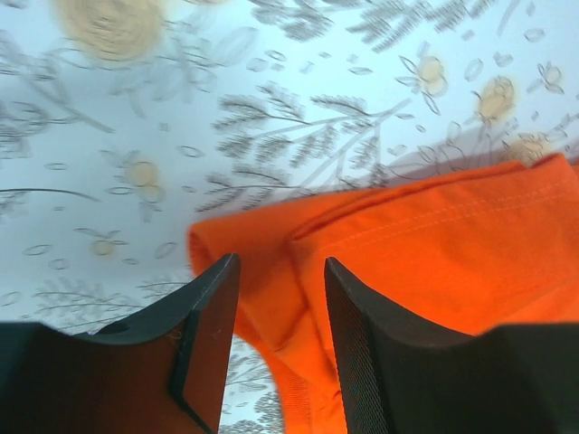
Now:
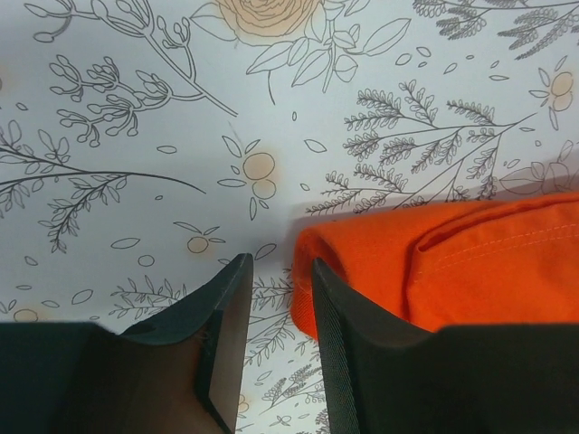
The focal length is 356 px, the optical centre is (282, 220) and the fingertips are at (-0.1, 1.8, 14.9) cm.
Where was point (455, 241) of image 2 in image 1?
[333, 229]
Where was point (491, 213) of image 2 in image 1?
[373, 200]
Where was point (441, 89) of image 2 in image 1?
[303, 88]
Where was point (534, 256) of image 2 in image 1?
[431, 238]
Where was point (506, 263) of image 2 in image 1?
[401, 247]
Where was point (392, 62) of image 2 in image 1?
[247, 69]
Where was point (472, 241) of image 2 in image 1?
[355, 228]
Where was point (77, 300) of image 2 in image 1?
[5, 302]
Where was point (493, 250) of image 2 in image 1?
[383, 235]
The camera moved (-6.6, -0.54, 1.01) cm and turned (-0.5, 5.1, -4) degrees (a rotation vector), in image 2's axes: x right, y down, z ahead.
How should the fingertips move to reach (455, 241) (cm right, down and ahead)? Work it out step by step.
Same point in image 1: (333, 229)
Lens distortion: small
Without the rotation = (333, 229) rotated by (0.5, -5.1, 4) degrees = (300, 228)
Parallax in x = 300 − 455 = -155 px
Pixels from centre = 300 − 282 = 18 px
Depth = (focal length × move right − pixels from centre × move ahead) ÷ parallax = (356 × (-6.6) − 18 × 1.01) ÷ (-155) = (-2349.6 − 18.18) ÷ (-155) = -2367.78 ÷ (-155) = 15.3 cm
Right of the camera = (x − centre x) × depth ÷ focal length = (455 − 282) × 15.3 ÷ 356 = 7.4 cm
Down from the camera = (y − centre y) × depth ÷ focal length = (241 − 220) × 15.3 ÷ 356 = 0.9 cm
From the fingertips = (right, down, depth) − fingertips = (7.4, 0.9, 15.3) − (-0.1, 1.8, 14.9) = (7.5, -0.9, 0.4) cm
Between the fingers? no
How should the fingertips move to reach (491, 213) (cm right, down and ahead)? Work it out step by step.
Same point in image 1: (373, 200)
Lens distortion: small
Without the rotation = (373, 200) rotated by (0.5, -5.1, 4) degrees = (341, 202)
Parallax in x = 341 − 491 = -150 px
Pixels from centre = 341 − 282 = 59 px
Depth = (focal length × move right − pixels from centre × move ahead) ÷ parallax = (356 × (-6.6) − 59 × 1.01) ÷ (-150) = (-2349.6 − 59.59) ÷ (-150) = -2409.19 ÷ (-150) = 16.1 cm
Right of the camera = (x − centre x) × depth ÷ focal length = (491 − 282) × 16.1 ÷ 356 = 9.5 cm
Down from the camera = (y − centre y) × depth ÷ focal length = (213 − 220) × 16.1 ÷ 356 = -0.3 cm
From the fingertips = (right, down, depth) − fingertips = (9.5, -0.3, 16.1) − (-0.1, 1.8, 14.9) = (9.6, -2.1, 1.2) cm
Between the fingers? no
